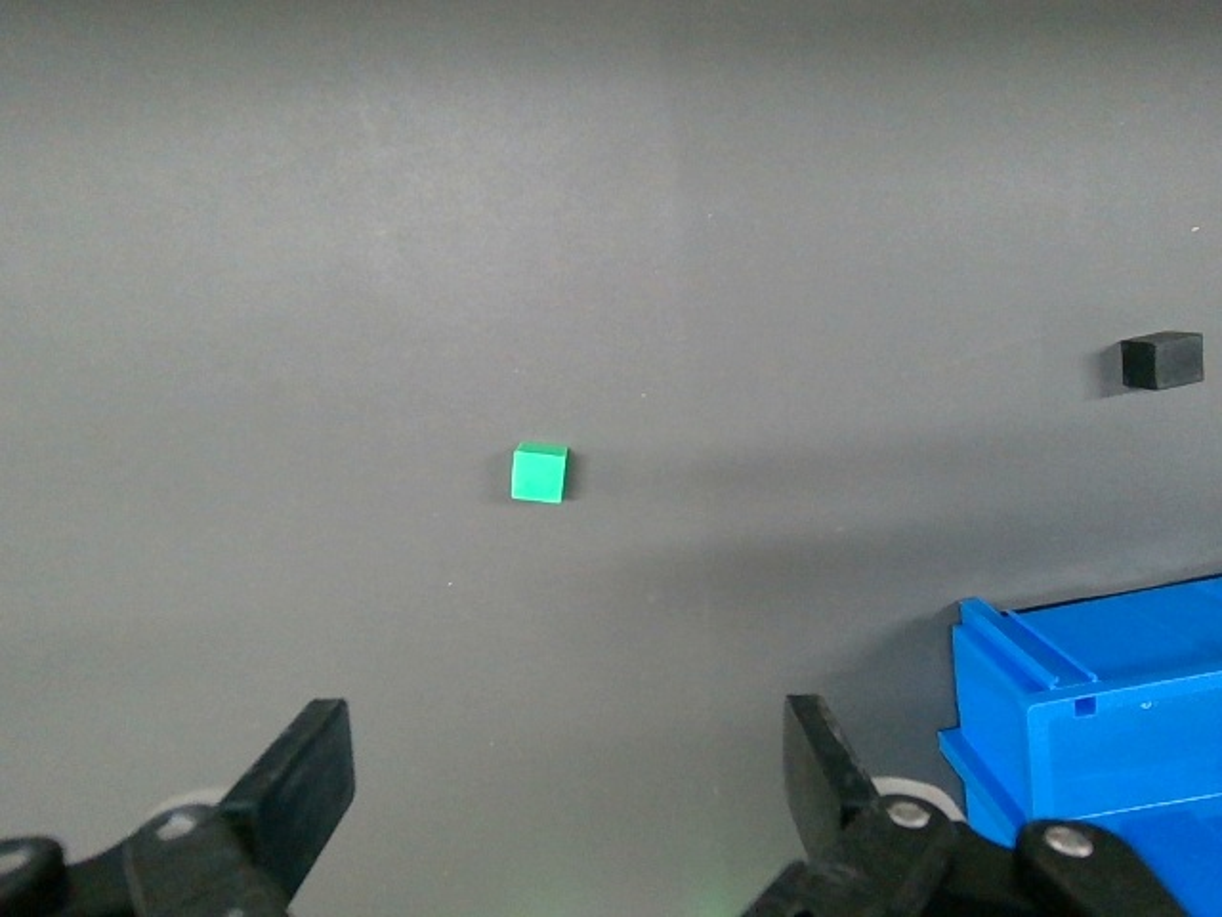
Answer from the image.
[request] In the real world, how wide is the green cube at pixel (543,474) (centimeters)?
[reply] approximately 4.2 cm
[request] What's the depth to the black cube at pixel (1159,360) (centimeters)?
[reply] approximately 53.1 cm
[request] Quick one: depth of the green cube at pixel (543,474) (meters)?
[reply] approximately 0.543 m
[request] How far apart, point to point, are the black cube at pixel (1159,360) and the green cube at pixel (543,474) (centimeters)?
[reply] approximately 45.5 cm
